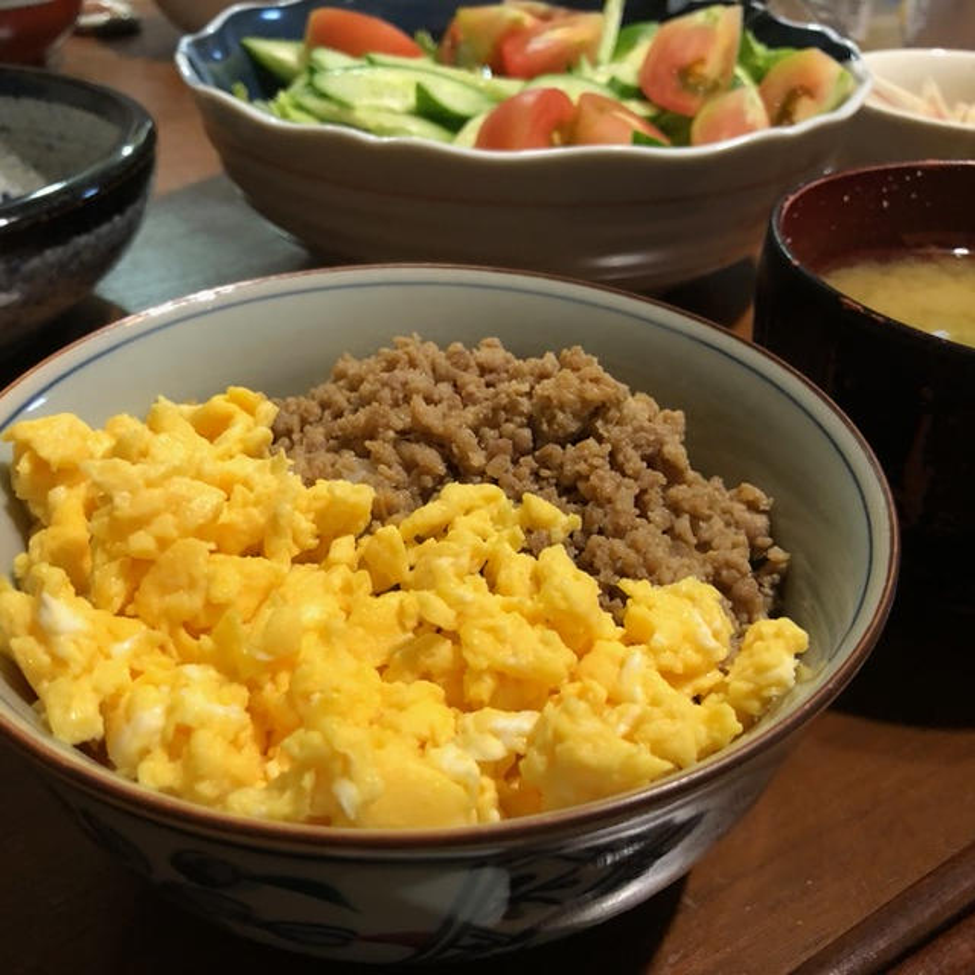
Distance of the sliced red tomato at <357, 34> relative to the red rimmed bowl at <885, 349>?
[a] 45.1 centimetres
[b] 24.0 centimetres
b

